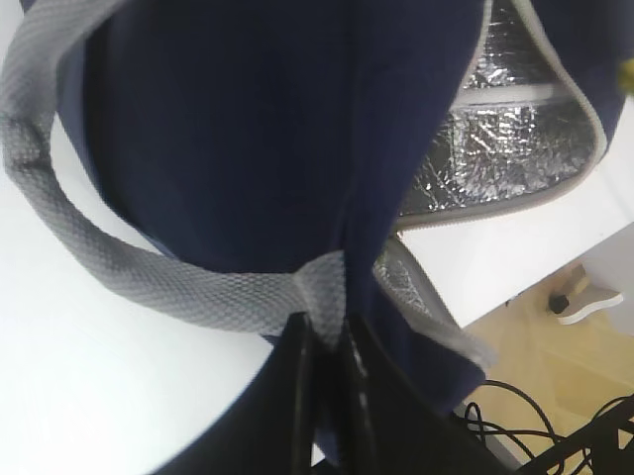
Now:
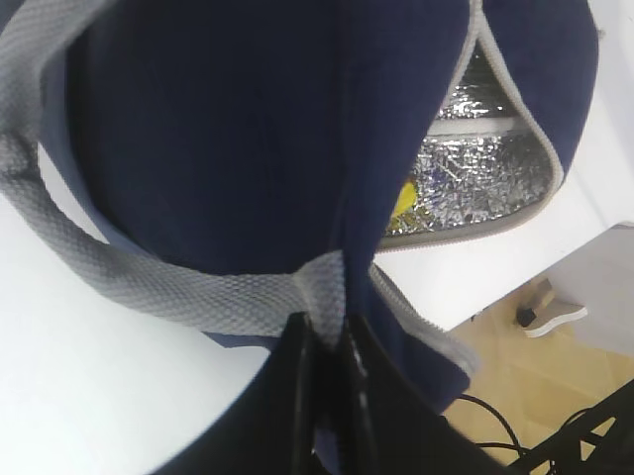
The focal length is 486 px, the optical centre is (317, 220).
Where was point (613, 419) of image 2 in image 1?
out of view
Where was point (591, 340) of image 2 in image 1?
[627, 328]
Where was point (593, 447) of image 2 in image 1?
[631, 436]
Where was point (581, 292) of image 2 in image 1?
[617, 278]
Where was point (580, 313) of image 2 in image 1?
[615, 299]
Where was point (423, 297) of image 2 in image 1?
[454, 283]
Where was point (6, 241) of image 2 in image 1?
[41, 230]
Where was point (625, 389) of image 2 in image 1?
out of view
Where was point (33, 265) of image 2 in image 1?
[68, 253]
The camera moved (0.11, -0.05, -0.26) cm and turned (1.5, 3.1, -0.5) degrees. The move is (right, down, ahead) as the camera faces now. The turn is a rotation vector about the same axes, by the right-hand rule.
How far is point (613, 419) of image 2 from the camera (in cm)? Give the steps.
In image 1: out of view, so can't triangulate
Depth ≈ 55.6 cm
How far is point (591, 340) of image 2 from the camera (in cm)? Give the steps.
In image 1: (627, 328)
Lens distortion: small
With the camera's turn undone = (627, 328) rotated by (-1.5, -3.1, 0.5) degrees = (592, 340)
Shift in x = 592 - 591 = 1 px, too small to triangulate
Depth ≈ 150.8 cm
